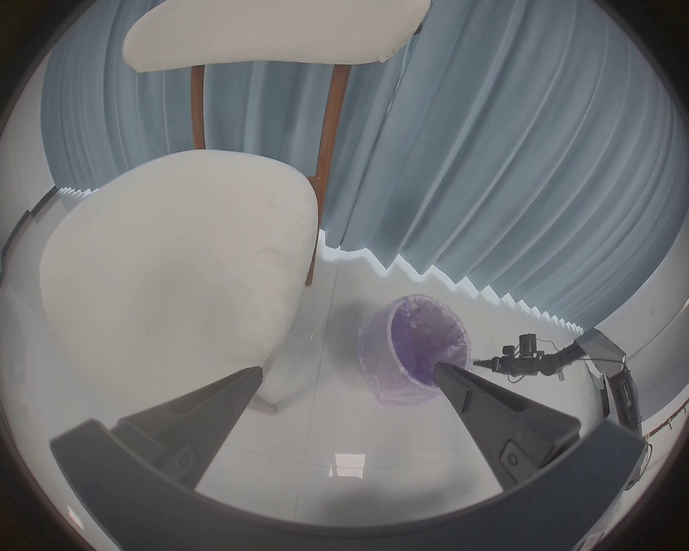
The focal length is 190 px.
- Find the distance between the spot at (x=304, y=434) and the camera. (in cm) A rough figure will do.
- 38 centimeters from the camera.
- Depth of the spot at (x=351, y=207) from the viewer? (in cm) A rough figure will do.
- 62 centimeters from the camera.
- How far apart, point to point, are the spot at (x=351, y=207) and the spot at (x=238, y=285)? (in cm) A rough figure will do.
- 56 centimeters
- Quick sanity check: the spot at (x=184, y=338) more than 5 centimeters out from the camera?
- yes
- Looking at this photo, what's the depth of the spot at (x=408, y=248)? (in cm) A rough figure will do.
- Estimated at 83 centimeters.
- How much distance lies between the spot at (x=398, y=345) and the spot at (x=408, y=248), point to point? (in cm) A rough figure will do.
- I'd say 50 centimeters.
